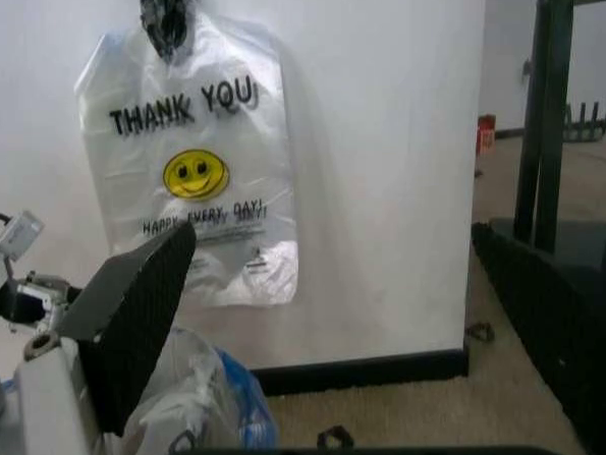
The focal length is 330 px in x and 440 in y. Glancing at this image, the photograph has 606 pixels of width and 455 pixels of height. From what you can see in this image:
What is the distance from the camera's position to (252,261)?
1.833ft

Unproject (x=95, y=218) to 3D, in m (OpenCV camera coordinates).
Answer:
(-0.384, -0.013, 0.598)

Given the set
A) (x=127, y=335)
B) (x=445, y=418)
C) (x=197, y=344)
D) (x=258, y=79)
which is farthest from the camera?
(x=445, y=418)

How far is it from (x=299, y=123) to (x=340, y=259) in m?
0.206

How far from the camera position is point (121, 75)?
0.515 m

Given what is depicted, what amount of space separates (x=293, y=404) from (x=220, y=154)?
16.00 inches

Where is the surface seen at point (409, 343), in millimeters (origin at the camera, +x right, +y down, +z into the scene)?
(222, 180, 685)

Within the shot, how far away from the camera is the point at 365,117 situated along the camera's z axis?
1.887 feet

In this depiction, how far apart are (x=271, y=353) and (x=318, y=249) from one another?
0.194m

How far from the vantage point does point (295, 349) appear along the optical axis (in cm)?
67.6

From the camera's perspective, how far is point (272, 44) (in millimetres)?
523

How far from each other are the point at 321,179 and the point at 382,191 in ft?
0.373

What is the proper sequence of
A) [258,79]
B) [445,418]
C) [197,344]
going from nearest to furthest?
[197,344]
[258,79]
[445,418]

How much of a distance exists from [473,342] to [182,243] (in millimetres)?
832

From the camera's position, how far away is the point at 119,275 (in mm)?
87

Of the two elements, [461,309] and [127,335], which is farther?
[461,309]

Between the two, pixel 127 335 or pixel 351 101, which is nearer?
pixel 127 335

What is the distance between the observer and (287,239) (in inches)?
21.29

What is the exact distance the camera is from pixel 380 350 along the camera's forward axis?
68.6cm

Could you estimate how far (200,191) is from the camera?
0.547 metres

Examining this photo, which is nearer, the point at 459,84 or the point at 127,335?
the point at 127,335

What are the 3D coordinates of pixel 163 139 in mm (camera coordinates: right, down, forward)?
(-230, -108, 538)

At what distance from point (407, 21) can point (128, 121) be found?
18.74 inches
